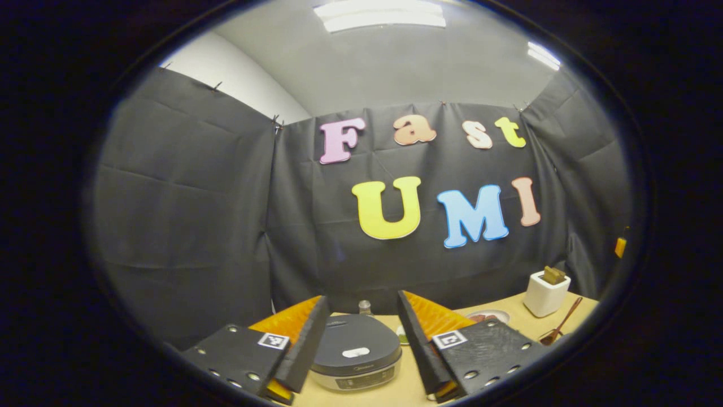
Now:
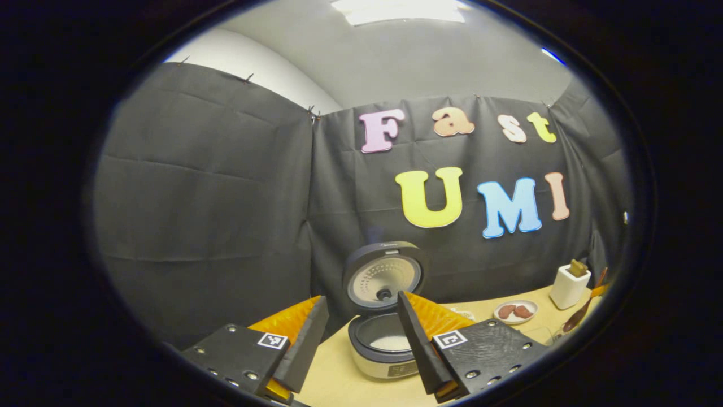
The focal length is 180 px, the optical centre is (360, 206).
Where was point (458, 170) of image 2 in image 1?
[417, 180]
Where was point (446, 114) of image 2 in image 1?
[408, 122]
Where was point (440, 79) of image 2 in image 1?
[411, 88]
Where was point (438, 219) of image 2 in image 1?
[395, 230]
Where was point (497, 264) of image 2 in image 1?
[461, 274]
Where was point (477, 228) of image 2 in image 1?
[437, 238]
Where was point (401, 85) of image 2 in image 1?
[371, 94]
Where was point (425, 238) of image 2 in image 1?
[382, 250]
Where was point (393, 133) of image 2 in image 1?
[352, 143]
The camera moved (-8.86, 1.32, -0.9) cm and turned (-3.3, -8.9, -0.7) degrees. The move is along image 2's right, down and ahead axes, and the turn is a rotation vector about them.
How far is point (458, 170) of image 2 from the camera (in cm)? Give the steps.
Same point in image 1: (417, 180)
Lens distortion: too large to triangulate
Depth ≈ 84.0 cm
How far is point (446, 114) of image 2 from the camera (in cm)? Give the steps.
Same point in image 1: (408, 122)
Lens distortion: too large to triangulate
Depth ≈ 93.1 cm
